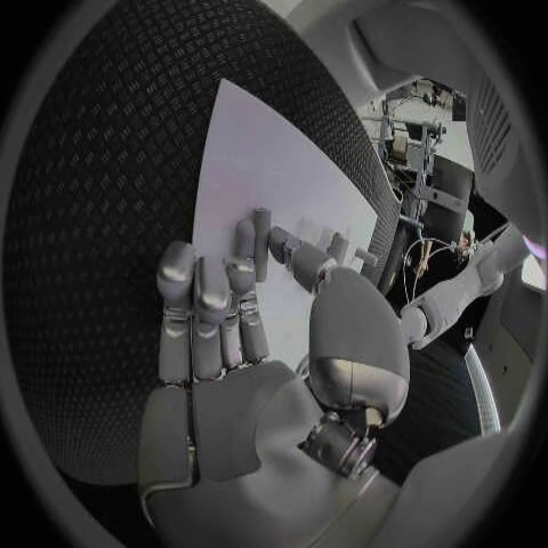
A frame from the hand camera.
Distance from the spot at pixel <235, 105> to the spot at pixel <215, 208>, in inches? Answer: ~2.6 in.
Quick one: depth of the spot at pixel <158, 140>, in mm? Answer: ~68 mm.
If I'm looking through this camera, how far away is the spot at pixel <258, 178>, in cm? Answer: ~11.9 cm.
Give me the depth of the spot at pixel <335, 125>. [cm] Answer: ~14.7 cm.
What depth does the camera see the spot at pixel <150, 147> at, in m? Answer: ~0.066 m.
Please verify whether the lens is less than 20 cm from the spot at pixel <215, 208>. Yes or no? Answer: Yes.
